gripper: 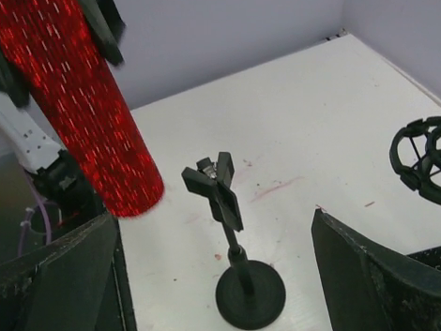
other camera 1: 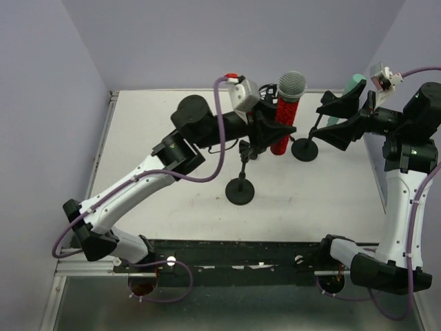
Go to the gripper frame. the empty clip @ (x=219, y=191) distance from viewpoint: 13.1 inches
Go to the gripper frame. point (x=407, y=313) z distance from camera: 2.8 inches
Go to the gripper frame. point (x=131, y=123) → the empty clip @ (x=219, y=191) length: 5.9 inches
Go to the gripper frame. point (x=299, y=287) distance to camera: 22.4 inches
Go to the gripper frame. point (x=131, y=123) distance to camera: 7.8 inches
